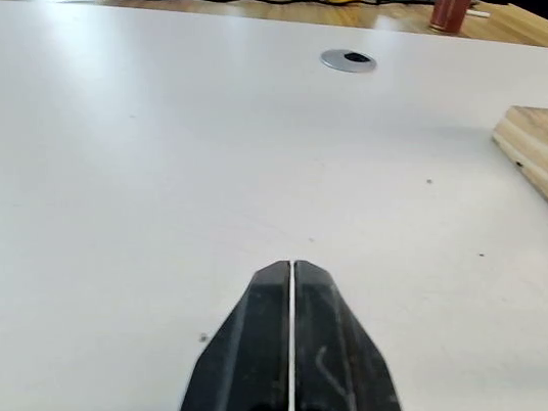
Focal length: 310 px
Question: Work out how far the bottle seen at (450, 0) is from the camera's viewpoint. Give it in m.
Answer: 0.503

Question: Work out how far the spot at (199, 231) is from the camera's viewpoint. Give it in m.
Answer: 0.158

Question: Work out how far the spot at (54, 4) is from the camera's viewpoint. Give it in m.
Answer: 0.428

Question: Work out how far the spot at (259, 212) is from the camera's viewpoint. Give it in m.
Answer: 0.170

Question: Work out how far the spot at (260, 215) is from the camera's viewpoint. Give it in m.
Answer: 0.169

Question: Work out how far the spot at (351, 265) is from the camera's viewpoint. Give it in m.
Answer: 0.147

